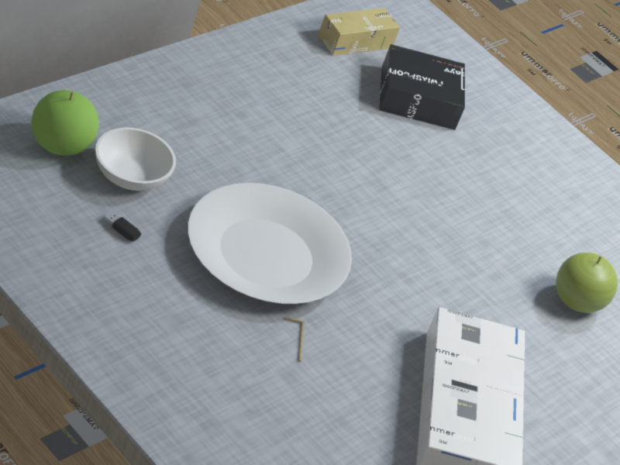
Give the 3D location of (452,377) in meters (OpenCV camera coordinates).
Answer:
(0.139, 0.141, 1.708)

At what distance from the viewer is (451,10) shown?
3.418m

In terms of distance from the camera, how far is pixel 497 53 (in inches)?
132.16

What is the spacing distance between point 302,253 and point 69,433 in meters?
0.716

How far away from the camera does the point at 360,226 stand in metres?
1.891

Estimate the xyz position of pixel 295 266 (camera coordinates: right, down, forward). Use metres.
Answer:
(-0.015, 0.035, 1.813)

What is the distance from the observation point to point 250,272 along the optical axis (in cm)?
178.8

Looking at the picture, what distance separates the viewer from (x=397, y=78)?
6.687 ft

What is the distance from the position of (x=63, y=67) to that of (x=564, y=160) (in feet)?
2.565

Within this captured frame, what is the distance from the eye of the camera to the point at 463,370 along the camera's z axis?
171.9cm

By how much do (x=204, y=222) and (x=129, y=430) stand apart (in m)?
0.287

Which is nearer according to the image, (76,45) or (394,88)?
(394,88)

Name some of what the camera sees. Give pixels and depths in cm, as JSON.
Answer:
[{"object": "box", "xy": [358, 31], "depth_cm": 209.0}, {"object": "plug", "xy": [123, 226], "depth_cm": 177.7}]

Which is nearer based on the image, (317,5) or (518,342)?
(518,342)

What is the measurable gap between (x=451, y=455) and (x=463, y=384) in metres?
0.092

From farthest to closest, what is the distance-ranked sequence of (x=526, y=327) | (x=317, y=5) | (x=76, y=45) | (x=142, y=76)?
1. (x=76, y=45)
2. (x=317, y=5)
3. (x=142, y=76)
4. (x=526, y=327)

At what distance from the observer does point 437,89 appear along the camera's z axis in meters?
2.044

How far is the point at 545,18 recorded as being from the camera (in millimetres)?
3490
